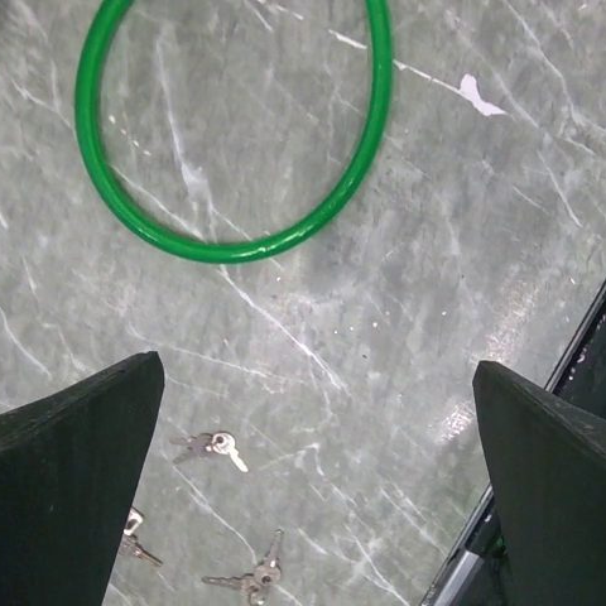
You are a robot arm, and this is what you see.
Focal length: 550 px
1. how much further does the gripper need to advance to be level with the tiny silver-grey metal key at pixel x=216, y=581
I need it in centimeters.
1.3 centimeters
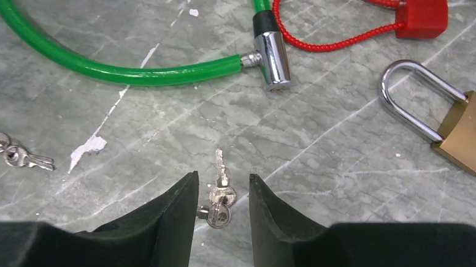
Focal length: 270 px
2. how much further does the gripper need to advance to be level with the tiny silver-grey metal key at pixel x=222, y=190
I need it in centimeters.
2.3 centimeters
